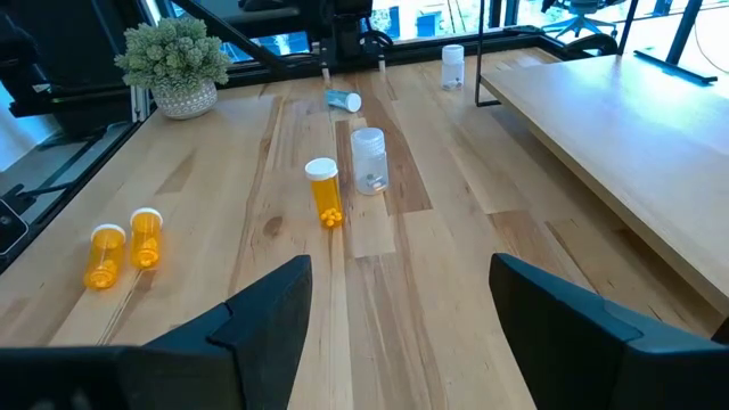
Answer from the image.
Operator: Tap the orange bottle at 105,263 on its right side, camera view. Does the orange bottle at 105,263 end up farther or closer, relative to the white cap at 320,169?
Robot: Farther.
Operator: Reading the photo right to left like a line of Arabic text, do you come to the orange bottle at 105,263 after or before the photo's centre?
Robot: After.
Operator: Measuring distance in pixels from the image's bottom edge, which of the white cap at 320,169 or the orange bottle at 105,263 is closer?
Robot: The orange bottle.
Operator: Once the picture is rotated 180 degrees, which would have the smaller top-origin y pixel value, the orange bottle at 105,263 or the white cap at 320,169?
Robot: The orange bottle.
